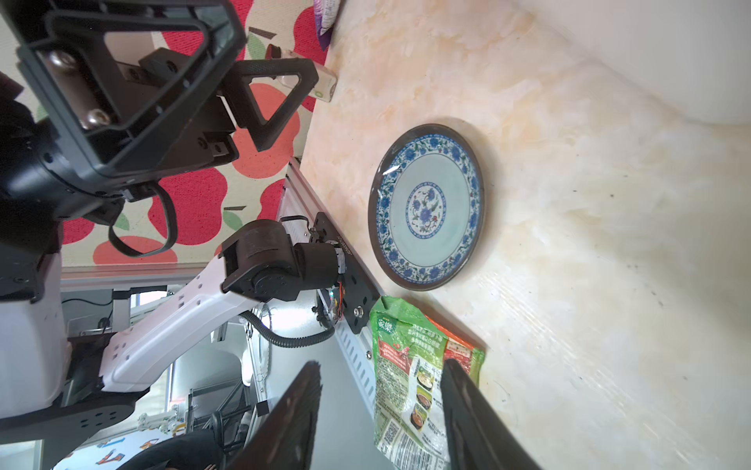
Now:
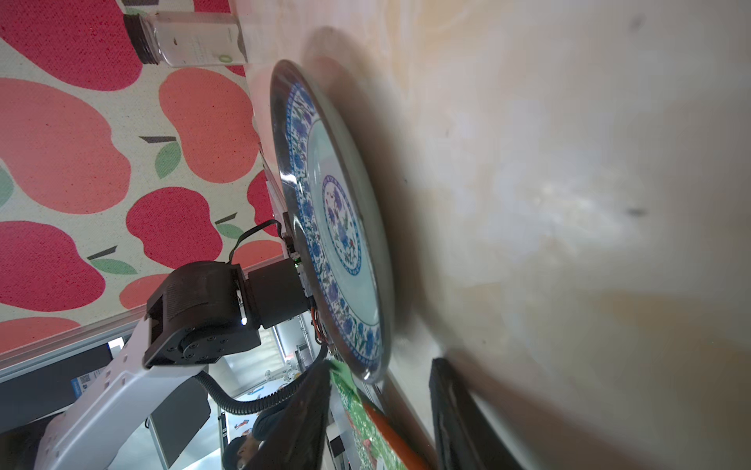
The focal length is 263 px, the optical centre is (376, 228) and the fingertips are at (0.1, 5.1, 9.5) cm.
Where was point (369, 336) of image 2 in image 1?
[433, 271]
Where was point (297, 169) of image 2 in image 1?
[389, 176]
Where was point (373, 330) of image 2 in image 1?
[439, 266]
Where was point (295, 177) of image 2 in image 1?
[384, 181]
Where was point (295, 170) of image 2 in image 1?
[387, 177]
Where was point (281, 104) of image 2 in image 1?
[408, 140]
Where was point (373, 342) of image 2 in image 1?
[440, 272]
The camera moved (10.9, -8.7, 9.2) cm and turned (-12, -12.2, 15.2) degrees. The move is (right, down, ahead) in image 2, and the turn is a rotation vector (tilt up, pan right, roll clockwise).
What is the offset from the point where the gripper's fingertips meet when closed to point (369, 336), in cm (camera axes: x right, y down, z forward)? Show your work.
Same point in image 1: (433, 271)
Lens distortion: small
Corrected for the turn = (433, 271) rotated by (12, 12.2, -15.2) degrees = (497, 192)
Shift in y = 192 - 336 = -144 px
Pixels from centre = 192 - 228 = -36 px
Depth = (focal length * move down - pixels from centre * move ahead) / shift = (263 * (-8.7) - (-36) * 9.2) / (-144) = (-2288.1 - (-331.2)) / (-144) = -1956.9 / (-144) = 13.6 cm
Right of the camera ~ -0.4 cm
Down from the camera ~ 5.2 cm
Offset = (right, down, depth) - fingertips = (-0.4, 5.2, 13.6) - (0.1, 5.1, 9.5) = (-0.5, 0.1, 4.1) cm
Between the fingers? no
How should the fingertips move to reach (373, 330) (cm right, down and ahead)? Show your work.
Same point in image 1: (439, 266)
Lens distortion: small
Corrected for the turn = (439, 266) rotated by (12, 12.2, -15.2) degrees = (503, 185)
Shift in y = 185 - 330 = -145 px
Pixels from centre = 185 - 228 = -43 px
Depth = (focal length * move down - pixels from centre * move ahead) / shift = (263 * (-8.7) - (-43) * 9.2) / (-145) = (-2288.1 - (-395.6)) / (-145) = -1892.5 / (-145) = 13.1 cm
Right of the camera ~ -0.1 cm
Down from the camera ~ 4.7 cm
Offset = (right, down, depth) - fingertips = (-0.1, 4.7, 13.1) - (0.1, 5.1, 9.5) = (-0.2, -0.4, 3.6) cm
Between the fingers? no
